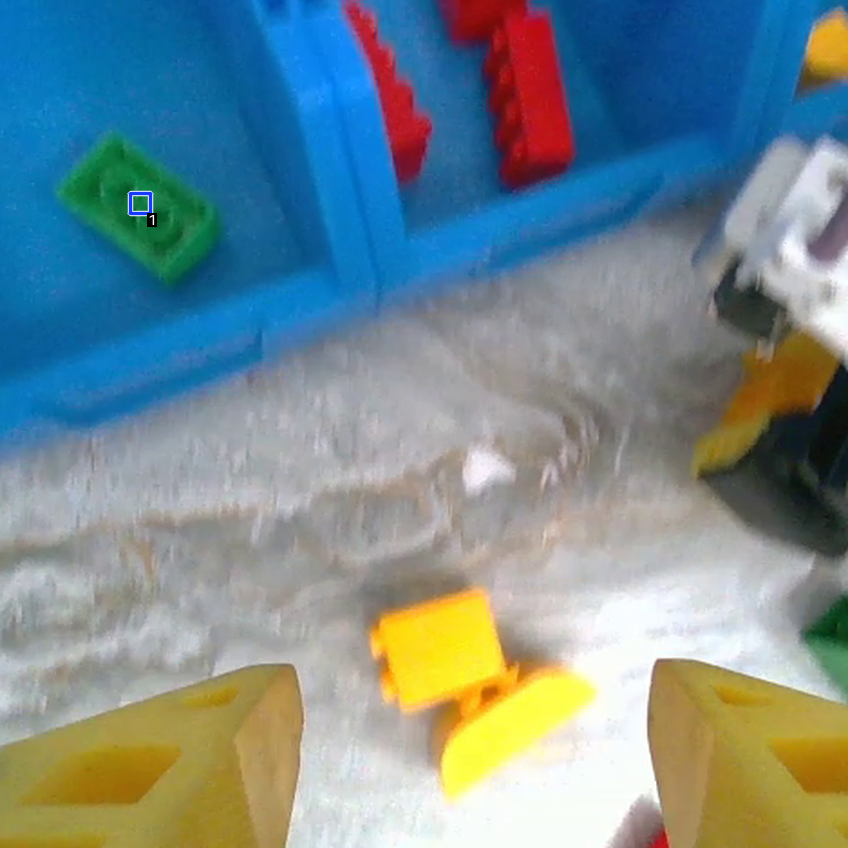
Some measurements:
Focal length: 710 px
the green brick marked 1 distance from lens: 10.2in
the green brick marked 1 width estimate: 1.4in
